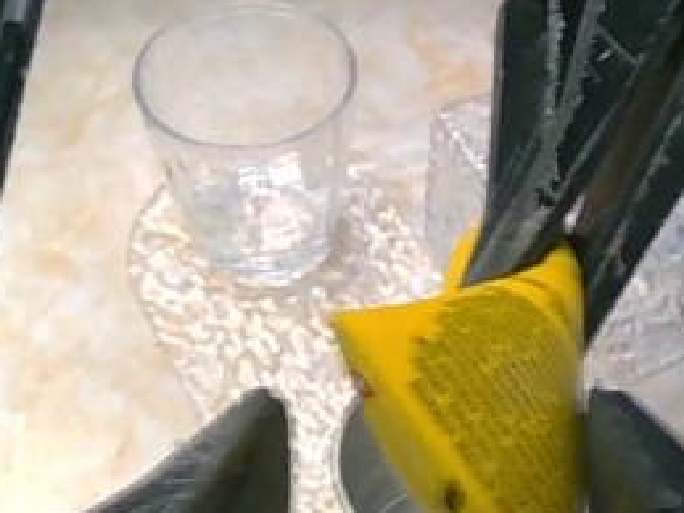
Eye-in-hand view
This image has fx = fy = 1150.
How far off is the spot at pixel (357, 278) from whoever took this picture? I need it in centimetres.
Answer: Roughly 49 centimetres from the viewpoint.
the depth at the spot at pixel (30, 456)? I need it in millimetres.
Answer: Its depth is about 445 millimetres.
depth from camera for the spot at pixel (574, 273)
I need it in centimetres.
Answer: 17 centimetres, roughly.
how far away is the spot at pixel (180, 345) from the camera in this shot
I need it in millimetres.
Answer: About 473 millimetres from the camera.
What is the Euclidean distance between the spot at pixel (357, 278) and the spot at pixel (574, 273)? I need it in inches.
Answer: 13 inches
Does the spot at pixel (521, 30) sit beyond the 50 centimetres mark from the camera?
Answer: No.
